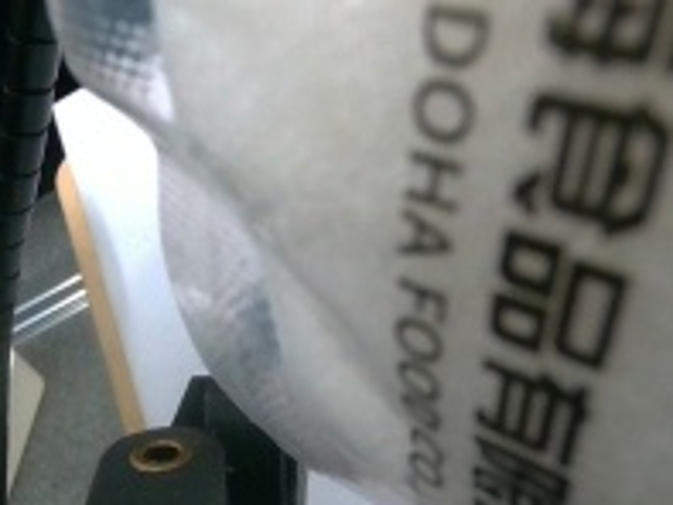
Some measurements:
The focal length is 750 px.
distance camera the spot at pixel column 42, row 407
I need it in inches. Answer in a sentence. Looking through the camera, the spot at pixel column 42, row 407 is about 44.8 in away.
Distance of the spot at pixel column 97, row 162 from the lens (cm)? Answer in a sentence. The camera sees the spot at pixel column 97, row 162 at a depth of 33.6 cm.
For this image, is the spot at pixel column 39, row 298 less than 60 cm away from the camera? No.
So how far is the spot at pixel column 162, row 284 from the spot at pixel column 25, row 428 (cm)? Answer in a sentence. The vector from the spot at pixel column 162, row 284 to the spot at pixel column 25, row 428 has a length of 95.7 cm.
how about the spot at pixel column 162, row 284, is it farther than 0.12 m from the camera Yes.
